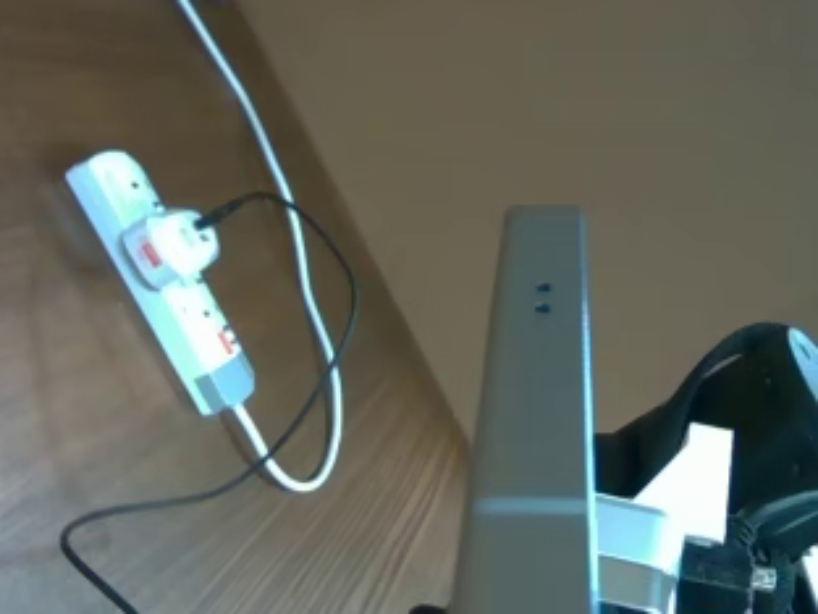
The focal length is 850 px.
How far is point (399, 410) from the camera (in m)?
0.94
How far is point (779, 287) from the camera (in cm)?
97.0
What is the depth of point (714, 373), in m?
0.28
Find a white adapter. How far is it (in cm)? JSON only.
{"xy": [158, 247], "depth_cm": 58.2}
